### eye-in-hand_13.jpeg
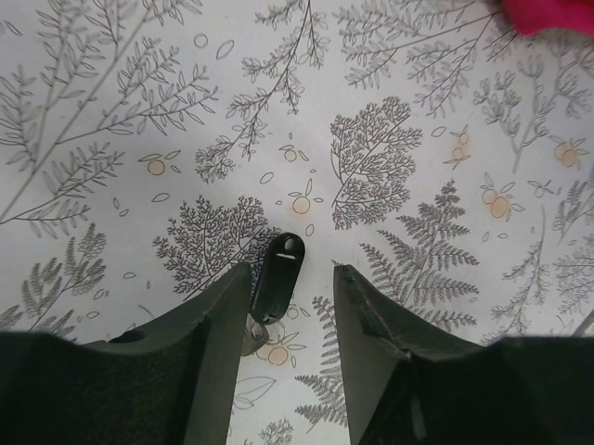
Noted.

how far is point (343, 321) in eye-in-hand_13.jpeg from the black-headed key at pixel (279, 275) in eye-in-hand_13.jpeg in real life approx 50 mm
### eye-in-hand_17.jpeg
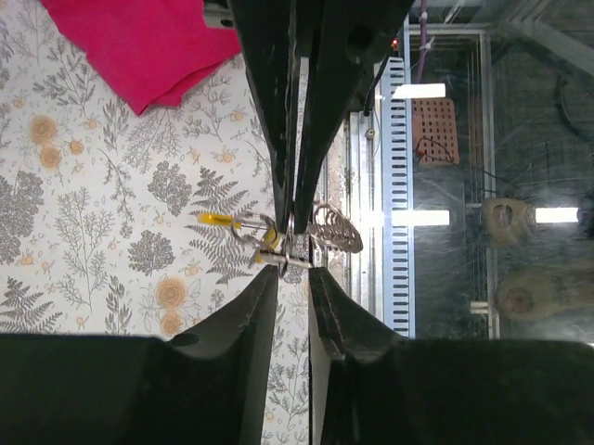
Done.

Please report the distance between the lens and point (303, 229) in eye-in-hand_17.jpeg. I'd say 148 mm.
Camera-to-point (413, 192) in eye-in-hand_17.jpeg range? Estimated at 467 mm.
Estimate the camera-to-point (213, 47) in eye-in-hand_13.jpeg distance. 168 mm or so.
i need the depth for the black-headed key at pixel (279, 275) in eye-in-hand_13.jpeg 178 mm, roughly.
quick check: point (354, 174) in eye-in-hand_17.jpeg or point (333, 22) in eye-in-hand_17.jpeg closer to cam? Point (333, 22) in eye-in-hand_17.jpeg.
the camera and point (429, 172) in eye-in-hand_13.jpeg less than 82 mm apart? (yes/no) No.
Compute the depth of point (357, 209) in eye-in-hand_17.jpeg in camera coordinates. Estimated at 468 mm.
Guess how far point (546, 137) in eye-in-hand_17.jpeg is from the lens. Somewhere near 465 mm.
